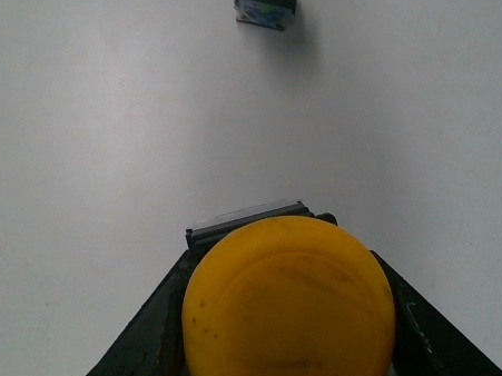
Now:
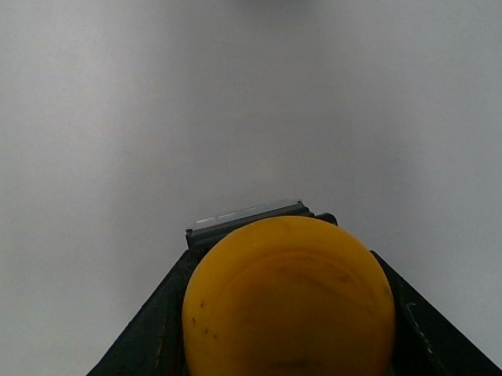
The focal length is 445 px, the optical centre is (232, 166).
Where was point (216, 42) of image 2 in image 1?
[253, 100]
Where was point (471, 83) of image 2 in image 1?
[421, 142]
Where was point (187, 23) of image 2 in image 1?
[236, 87]
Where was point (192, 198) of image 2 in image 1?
[228, 196]
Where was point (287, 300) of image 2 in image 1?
moved
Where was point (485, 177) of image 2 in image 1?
[426, 205]
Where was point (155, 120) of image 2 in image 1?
[210, 145]
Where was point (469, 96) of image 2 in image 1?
[419, 150]
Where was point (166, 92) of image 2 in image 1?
[219, 128]
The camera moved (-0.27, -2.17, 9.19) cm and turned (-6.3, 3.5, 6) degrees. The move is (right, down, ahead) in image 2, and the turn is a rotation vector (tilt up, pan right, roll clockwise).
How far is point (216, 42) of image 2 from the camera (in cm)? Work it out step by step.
Match in image 1: (253, 100)
Lens distortion: small
Without the rotation = (253, 100) rotated by (6.3, -3.5, -6) degrees = (216, 49)
Parallax in y = 49 - 42 = 7 px, too small to triangulate
Depth by eye: about 16.9 cm
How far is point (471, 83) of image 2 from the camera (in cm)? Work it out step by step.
Match in image 1: (421, 142)
Lens distortion: small
Without the rotation = (421, 142) rotated by (6.3, -3.5, -6) degrees = (386, 75)
Parallax in x = 386 - 471 = -85 px
Pixels from centre = 386 - 232 = 154 px
Depth = (focal length * move right - pixels from centre * move ahead) / parallax = (445 * (-0.27) - 154 * 9.19) / (-85) = (-120.15 - 1415.26) / (-85) = -1535.41 / (-85) = 18.1 cm
